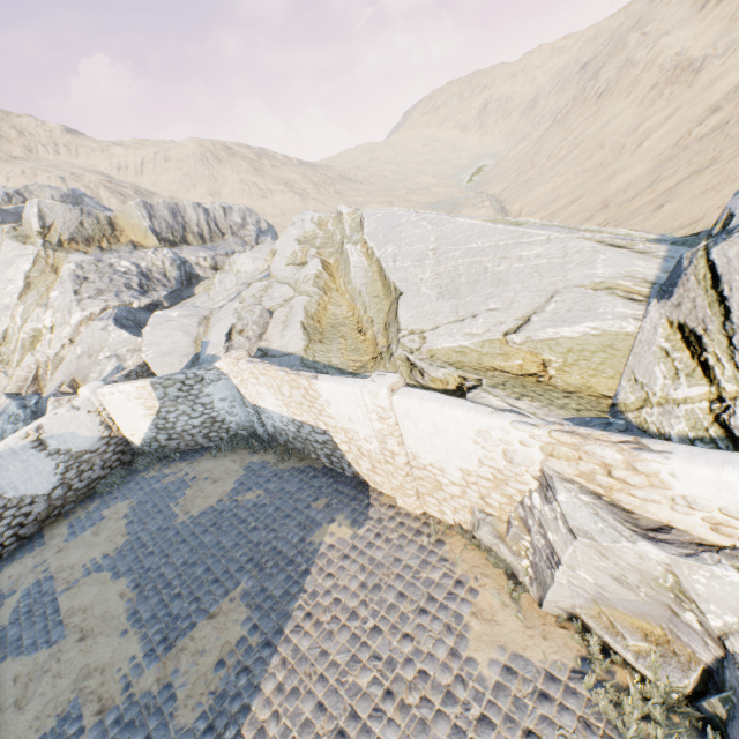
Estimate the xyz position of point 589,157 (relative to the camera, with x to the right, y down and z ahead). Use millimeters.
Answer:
(28054, -27023, 47125)

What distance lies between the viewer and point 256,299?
699 inches

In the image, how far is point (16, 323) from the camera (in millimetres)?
25625

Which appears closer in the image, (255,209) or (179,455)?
(179,455)

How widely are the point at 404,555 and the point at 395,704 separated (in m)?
2.37

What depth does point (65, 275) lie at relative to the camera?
70.0ft

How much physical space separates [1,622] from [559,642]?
12113 mm

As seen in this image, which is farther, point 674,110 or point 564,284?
point 674,110

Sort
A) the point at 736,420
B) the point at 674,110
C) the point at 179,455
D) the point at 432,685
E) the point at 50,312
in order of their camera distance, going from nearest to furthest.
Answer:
the point at 736,420, the point at 432,685, the point at 179,455, the point at 50,312, the point at 674,110

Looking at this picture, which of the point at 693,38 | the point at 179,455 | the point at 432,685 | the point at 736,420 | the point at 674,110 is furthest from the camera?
the point at 693,38

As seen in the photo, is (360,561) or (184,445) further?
(184,445)

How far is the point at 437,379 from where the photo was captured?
8758mm

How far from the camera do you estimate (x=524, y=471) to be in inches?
222

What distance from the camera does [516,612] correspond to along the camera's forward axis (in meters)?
5.93

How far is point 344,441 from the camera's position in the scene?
30.1 feet

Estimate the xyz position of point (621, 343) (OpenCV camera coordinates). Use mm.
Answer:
(4772, -491, 6988)

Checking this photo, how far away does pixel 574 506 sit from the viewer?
4.88 metres

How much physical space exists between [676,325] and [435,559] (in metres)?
5.70

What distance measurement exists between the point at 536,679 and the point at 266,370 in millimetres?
8539

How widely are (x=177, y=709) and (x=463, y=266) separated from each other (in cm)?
1123

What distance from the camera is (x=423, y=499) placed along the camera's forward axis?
8.00m

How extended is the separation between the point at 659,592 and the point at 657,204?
114 ft

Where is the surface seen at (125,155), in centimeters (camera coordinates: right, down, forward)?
(-5242, -4598, 7931)
